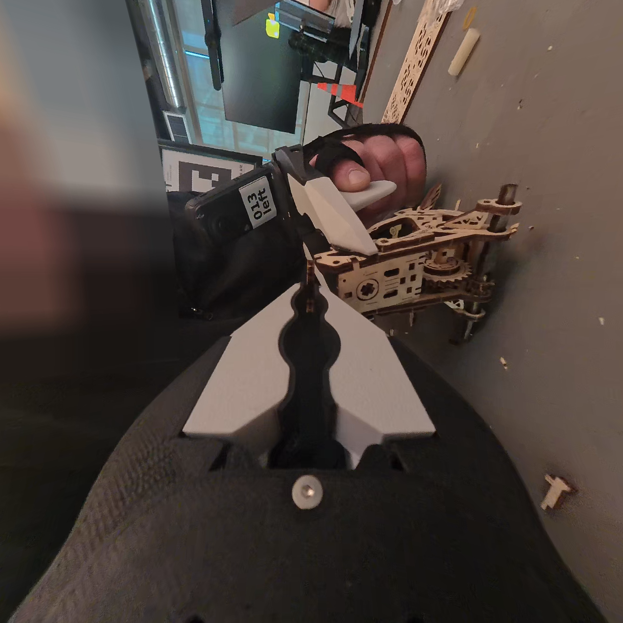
Q1. Which is more close to camera, the dark monitor at pixel x=259, y=81 or the point at x=587, y=69? Reply in plain English.
A1. It looks like the point at x=587, y=69 is nearer.

Q2. Which is more close to camera, the point at x=178, y=178 or the point at x=300, y=259? Reply in plain English.
A2. It looks like the point at x=300, y=259 is nearer.

Q3. Which is more close to camera, the point at x=360, y=79 or the point at x=493, y=292? Reply in plain English.
A3. It looks like the point at x=493, y=292 is nearer.

Q4. Which is more close to camera, the point at x=262, y=83 or the point at x=586, y=37? Reply in plain English.
A4. It looks like the point at x=586, y=37 is nearer.

Q5. how far apart the dark monitor at pixel x=259, y=81 and the point at x=178, y=178
Answer in meters. Reply in plain English.
A5. Roughly 3.361 meters.

Q6. Not the pixel distance, the real one: how far is the point at x=586, y=37 from the point at x=360, y=79? Answer in meters. Reply in plain English.
A6. Estimated: 0.623 meters.

